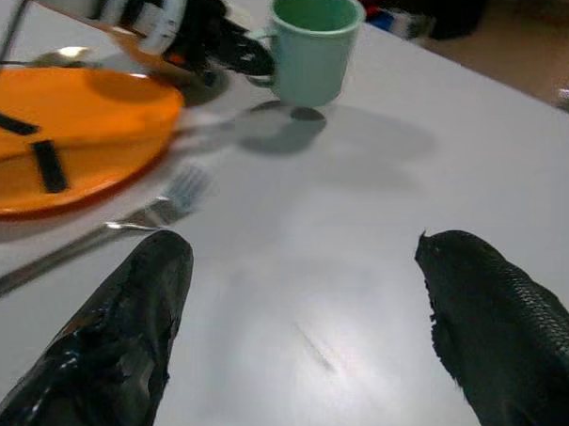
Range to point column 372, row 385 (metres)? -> 0.213 metres
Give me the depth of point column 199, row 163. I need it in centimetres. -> 32.4 centimetres
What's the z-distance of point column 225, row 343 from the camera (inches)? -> 8.7 inches
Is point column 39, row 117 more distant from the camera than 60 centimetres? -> No
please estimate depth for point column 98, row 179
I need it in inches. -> 11.7 inches
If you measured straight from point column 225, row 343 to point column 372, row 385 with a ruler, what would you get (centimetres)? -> 8.6 centimetres
